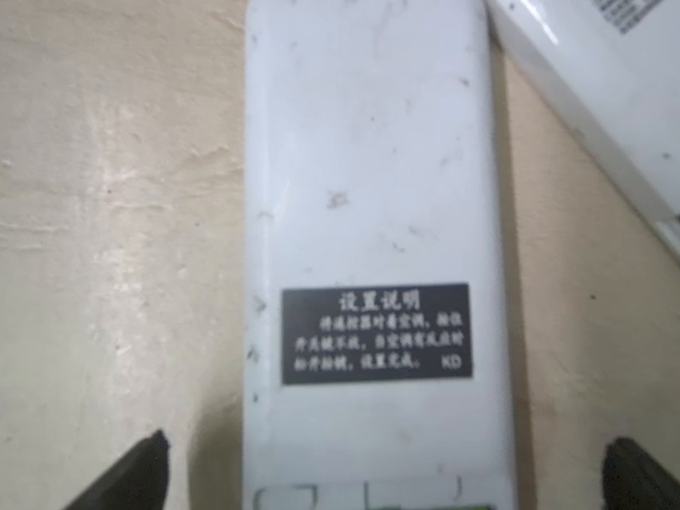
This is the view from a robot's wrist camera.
Query: Please give distance of the point at (4,284) from the point at (259,404). [inches]
Result: 2.6 in.
Query: When you look at this picture and think about how far things are from the camera, which would you say is nearer, the point at (4,284) or the point at (447,198)?
Result: The point at (447,198).
Query: When you look at this photo, can you tell me which of the two, the point at (259,404) or the point at (13,195), is positioned farther away from the camera that took it?
Result: The point at (13,195).
Query: How far does the point at (19,62) sit from the point at (407,104) in inches?
Result: 3.7 in.
